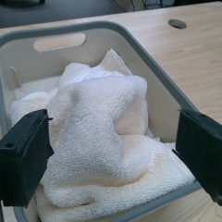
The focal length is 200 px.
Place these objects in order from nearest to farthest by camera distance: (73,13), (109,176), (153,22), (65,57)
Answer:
(109,176) < (65,57) < (153,22) < (73,13)

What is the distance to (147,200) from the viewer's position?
15.6 centimetres

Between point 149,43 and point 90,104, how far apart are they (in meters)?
0.341

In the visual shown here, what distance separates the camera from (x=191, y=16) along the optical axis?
0.568 metres

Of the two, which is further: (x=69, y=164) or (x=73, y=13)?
(x=73, y=13)

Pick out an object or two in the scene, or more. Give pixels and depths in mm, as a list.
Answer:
- towel (100, 139): 155 mm

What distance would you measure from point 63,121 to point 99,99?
43mm

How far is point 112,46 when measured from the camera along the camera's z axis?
336 millimetres

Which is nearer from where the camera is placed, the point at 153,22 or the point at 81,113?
the point at 81,113

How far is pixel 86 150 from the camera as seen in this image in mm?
154

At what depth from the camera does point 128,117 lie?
0.221 meters

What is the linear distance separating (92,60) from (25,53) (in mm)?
114

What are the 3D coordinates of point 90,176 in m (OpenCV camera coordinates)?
(-0.017, 0.052, 0.159)

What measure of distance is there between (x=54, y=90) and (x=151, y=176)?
0.597 feet

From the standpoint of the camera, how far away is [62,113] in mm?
185

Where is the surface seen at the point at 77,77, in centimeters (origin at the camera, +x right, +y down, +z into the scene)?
(-4.7, -4.7, 27.7)

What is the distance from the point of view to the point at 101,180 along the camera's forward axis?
0.523 ft

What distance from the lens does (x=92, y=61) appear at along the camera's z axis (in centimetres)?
35.6
